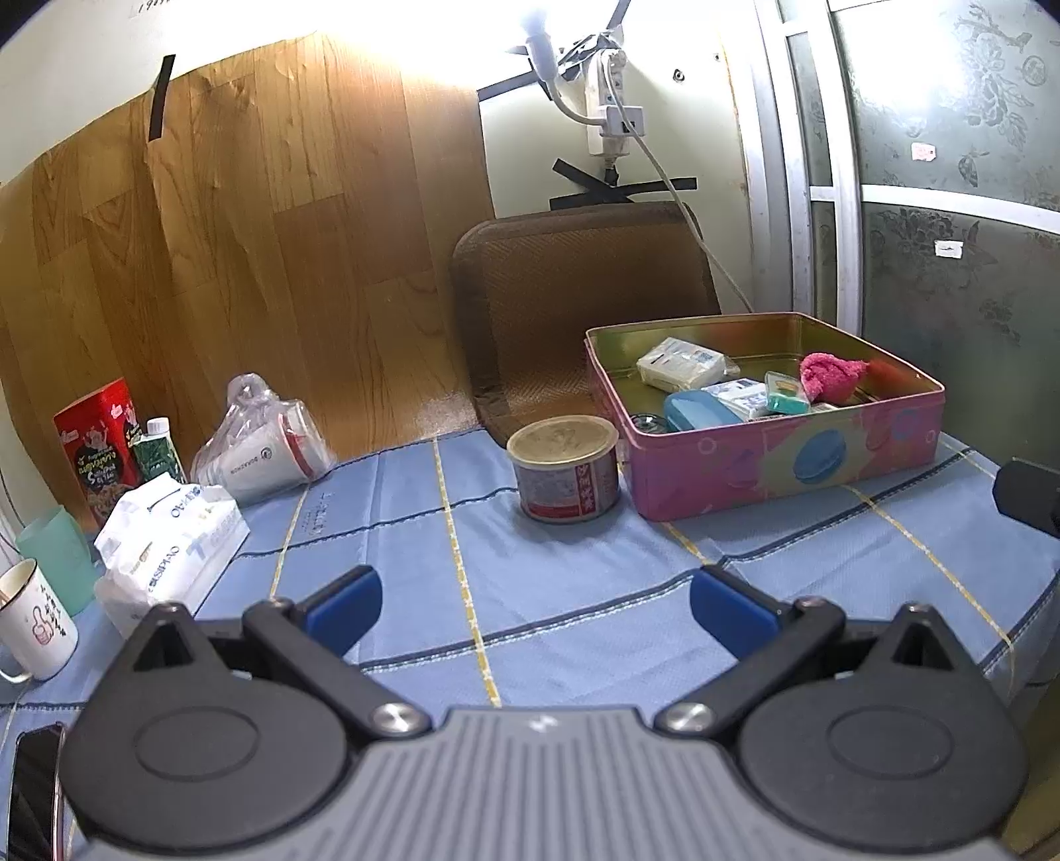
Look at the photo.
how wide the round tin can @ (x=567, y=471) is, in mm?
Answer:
75mm wide.
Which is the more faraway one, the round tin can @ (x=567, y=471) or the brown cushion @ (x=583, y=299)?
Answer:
The brown cushion is further.
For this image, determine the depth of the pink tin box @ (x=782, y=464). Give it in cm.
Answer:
Looks like 33.1cm.
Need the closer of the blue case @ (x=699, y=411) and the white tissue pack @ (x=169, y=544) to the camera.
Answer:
the white tissue pack
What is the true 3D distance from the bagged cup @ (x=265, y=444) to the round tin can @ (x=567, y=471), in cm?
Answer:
They're about 33.7cm apart.
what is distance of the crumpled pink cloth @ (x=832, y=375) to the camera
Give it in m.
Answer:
Looks like 0.439m.
